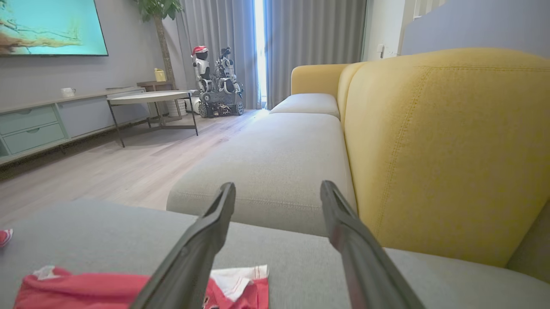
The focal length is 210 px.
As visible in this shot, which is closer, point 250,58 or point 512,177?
point 512,177

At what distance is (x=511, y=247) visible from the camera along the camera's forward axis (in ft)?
1.32

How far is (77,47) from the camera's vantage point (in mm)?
2025

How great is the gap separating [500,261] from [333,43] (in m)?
3.43

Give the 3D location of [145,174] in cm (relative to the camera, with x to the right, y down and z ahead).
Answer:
(-92.9, 2.0, 149.4)

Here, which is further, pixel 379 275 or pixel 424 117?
pixel 424 117

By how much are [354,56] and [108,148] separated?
3.37 m

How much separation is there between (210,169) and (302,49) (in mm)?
3228

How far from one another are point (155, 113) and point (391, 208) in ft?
10.26

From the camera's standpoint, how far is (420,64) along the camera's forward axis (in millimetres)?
375

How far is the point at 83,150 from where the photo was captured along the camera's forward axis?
2045mm

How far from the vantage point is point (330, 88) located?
8.257 feet

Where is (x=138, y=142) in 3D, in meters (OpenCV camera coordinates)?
(-1.439, -0.304, 2.193)

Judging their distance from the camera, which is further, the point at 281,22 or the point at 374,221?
the point at 281,22

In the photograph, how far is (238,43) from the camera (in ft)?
11.15

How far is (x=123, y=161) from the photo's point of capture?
173.7 cm

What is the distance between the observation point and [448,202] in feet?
1.28
